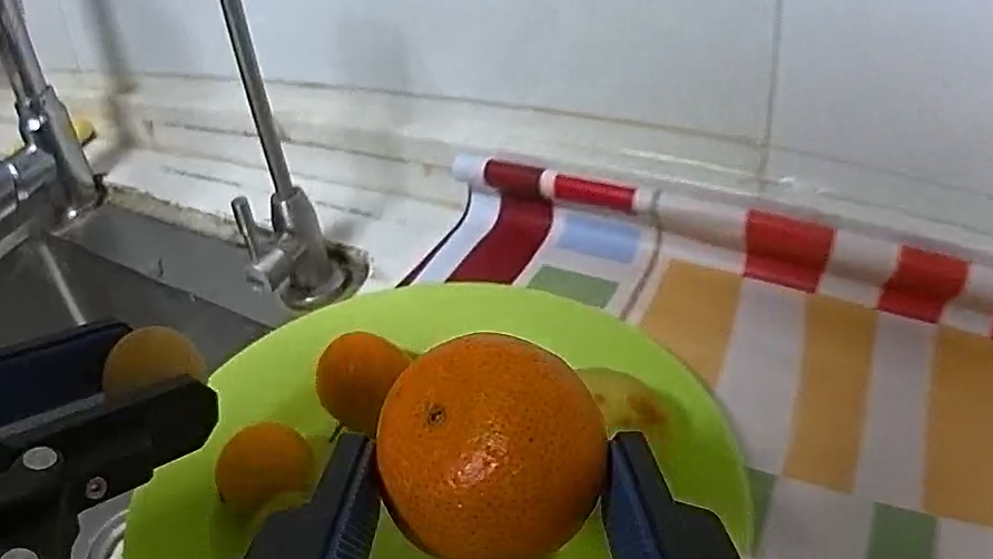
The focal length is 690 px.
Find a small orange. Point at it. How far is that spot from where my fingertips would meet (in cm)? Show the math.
Where the fingertips would meet: pixel (495, 454), depth ≈ 12.9 cm
Small orange: pixel (489, 445), depth ≈ 10.2 cm
Ahead = object depth - fingertip depth = 10.2 - 12.9 = -2.7 cm
Right of the fingertips ≈ -0.1 cm
Down from the fingertips ≈ -0.9 cm
Total distance = sqrt(ahead^2 + right^2 + down^2) = sqrt((-2.7)^2 + (-0.1)^2 + (-0.9)^2) = 2.8 cm
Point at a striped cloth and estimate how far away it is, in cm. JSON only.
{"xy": [946, 425], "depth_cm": 23.4}
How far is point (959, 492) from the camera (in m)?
0.21
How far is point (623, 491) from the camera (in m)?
0.10
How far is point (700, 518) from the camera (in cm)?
8.5
